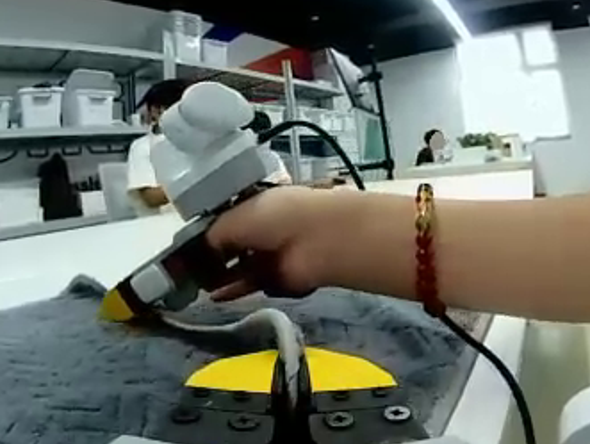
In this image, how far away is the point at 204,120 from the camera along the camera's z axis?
21.5 centimetres

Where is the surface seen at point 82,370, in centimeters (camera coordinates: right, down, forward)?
(-12.5, 9.2, 18.8)

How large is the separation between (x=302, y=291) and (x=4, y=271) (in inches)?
20.34

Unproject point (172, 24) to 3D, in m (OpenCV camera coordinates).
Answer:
(-0.983, -1.559, 2.602)

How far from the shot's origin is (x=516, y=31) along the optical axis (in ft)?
14.694

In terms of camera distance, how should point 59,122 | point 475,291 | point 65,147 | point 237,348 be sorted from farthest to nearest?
1. point 65,147
2. point 59,122
3. point 237,348
4. point 475,291

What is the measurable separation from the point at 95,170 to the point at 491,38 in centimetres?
550.8

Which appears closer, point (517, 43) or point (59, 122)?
point (59, 122)

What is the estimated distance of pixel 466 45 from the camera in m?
4.918

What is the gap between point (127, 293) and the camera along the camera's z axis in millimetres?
259

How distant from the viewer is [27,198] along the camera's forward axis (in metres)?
1.928

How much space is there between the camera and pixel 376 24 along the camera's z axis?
173.15 inches

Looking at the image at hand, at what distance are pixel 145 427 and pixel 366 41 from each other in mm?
5567

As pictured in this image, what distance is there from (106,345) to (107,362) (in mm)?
29

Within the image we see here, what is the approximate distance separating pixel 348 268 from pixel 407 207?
0.150 feet

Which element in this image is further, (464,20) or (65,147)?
(464,20)

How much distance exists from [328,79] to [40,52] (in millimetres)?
3535

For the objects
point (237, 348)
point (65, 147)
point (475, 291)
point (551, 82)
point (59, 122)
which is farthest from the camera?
point (551, 82)

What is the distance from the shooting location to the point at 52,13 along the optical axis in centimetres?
222.1

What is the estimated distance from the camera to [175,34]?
101.85 inches

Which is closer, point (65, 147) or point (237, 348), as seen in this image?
point (237, 348)

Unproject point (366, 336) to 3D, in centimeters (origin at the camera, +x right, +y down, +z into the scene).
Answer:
(4.5, 7.3, 23.1)

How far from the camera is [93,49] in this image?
2.045 m
